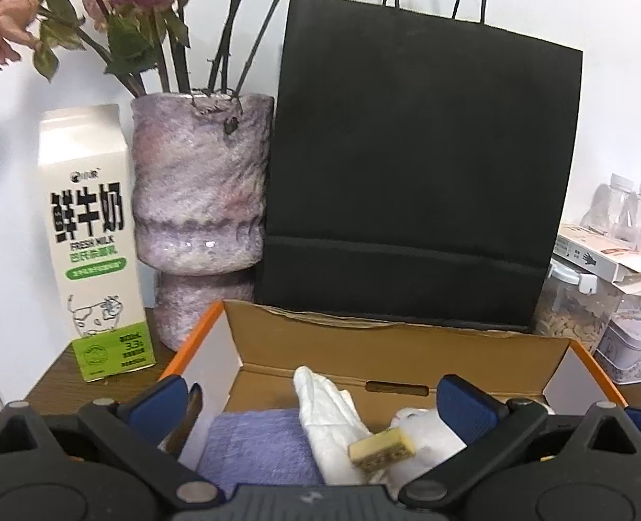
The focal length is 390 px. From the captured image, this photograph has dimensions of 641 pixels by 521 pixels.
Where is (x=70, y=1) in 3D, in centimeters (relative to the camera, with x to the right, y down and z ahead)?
(-20.5, -22.0, 22.0)

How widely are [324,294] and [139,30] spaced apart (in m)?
0.260

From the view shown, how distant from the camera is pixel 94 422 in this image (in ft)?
0.247

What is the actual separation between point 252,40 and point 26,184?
33.7 centimetres

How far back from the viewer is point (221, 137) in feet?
0.893

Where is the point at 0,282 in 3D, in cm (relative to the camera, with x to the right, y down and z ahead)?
(-48.5, 2.5, 44.5)

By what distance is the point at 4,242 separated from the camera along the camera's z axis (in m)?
0.423

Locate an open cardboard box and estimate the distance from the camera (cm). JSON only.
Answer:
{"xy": [399, 357], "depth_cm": 31.9}

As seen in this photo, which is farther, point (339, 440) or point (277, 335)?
point (277, 335)

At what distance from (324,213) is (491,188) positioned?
0.136 metres

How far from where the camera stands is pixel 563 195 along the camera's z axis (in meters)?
0.279

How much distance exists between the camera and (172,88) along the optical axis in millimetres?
261

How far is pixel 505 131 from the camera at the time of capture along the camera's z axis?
0.890ft

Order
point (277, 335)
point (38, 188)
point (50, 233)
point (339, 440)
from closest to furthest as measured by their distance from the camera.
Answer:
point (339, 440)
point (50, 233)
point (277, 335)
point (38, 188)

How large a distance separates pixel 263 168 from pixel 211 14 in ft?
0.645

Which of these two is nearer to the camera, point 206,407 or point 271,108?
point 206,407

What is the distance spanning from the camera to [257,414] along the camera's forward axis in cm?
24.2

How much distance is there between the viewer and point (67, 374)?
0.970ft
